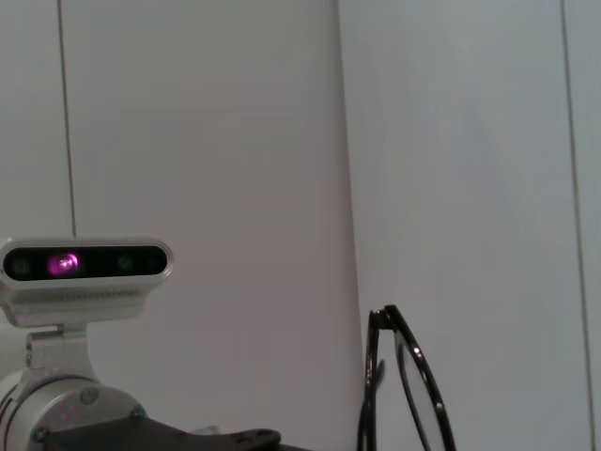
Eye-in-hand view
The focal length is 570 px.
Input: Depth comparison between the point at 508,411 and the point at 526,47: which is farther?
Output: The point at 508,411
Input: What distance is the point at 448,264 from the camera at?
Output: 0.57m
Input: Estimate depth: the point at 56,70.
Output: 0.65m
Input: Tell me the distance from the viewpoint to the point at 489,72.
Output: 0.49m
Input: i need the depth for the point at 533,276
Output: 0.47m
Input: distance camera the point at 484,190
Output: 0.51m
